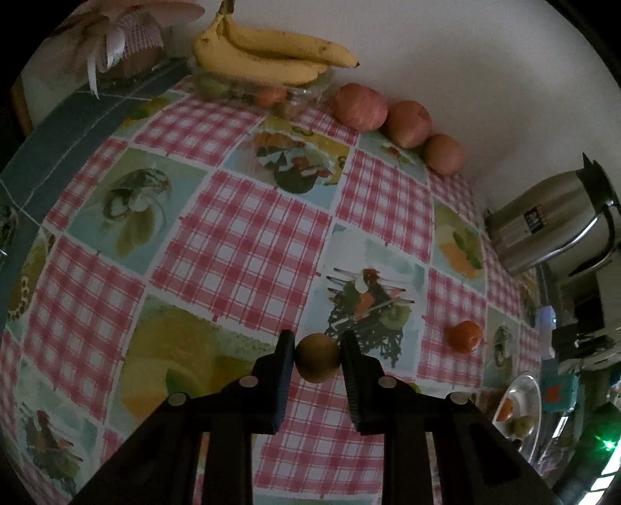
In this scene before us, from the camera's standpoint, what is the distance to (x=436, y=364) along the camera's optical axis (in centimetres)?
21.0

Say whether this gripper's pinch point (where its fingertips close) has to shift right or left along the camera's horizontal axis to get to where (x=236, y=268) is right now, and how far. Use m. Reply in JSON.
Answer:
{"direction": "left", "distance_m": 0.060}

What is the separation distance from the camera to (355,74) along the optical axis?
0.885 feet

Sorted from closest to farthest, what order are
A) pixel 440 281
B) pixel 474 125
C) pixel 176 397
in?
pixel 176 397 → pixel 440 281 → pixel 474 125

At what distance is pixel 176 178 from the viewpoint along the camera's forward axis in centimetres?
18.5

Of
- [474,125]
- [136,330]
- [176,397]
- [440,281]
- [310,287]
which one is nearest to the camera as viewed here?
[176,397]

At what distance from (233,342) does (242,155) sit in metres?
0.179

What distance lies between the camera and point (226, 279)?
0.571 feet

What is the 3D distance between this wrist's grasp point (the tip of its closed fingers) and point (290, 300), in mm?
60

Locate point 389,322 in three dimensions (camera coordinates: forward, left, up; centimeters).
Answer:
(20.8, -6.9, -4.5)

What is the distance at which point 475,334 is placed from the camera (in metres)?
0.203

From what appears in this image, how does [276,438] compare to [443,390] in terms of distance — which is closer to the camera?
[276,438]

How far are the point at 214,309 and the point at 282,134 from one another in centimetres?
20.9

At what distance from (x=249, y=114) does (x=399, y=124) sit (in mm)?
212

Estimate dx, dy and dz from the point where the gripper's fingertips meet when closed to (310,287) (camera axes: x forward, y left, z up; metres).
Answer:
(0.064, 0.003, 0.023)

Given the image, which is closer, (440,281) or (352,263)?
(352,263)

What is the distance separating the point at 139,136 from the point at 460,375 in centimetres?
45.7

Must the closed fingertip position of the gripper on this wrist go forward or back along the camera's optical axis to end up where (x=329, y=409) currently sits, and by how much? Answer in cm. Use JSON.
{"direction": "forward", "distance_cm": 3.5}

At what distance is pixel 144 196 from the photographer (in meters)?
0.169

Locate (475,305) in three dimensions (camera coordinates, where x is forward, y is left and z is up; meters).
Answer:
(0.259, -0.211, -0.043)

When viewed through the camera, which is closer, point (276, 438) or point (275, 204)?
point (276, 438)

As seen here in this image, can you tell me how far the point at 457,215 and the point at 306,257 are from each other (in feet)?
0.843

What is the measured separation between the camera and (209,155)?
203 mm

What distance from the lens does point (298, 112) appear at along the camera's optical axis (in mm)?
262

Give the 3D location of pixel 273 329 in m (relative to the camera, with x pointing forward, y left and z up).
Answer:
(0.174, 0.031, -0.043)

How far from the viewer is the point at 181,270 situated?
16.4cm

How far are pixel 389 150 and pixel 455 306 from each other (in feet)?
0.773
